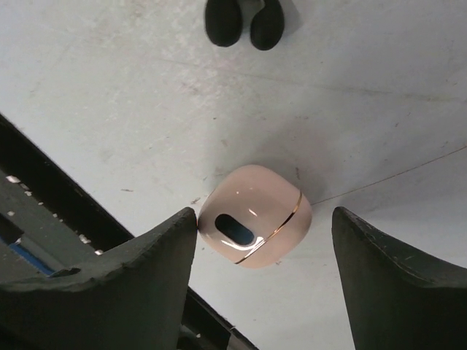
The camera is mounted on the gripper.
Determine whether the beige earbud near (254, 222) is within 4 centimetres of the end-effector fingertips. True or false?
true
